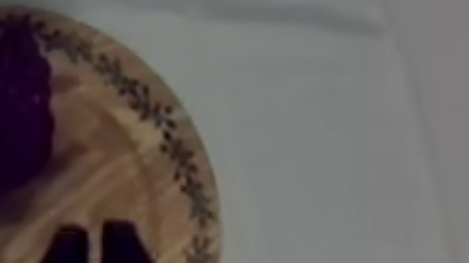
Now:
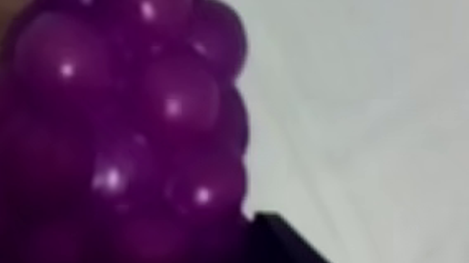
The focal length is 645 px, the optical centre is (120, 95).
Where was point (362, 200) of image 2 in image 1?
out of view
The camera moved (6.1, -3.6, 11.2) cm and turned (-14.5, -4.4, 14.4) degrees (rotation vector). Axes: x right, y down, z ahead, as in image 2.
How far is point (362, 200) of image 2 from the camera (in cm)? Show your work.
Same point in image 1: out of view, so can't triangulate
Depth by eye ≈ 39.2 cm
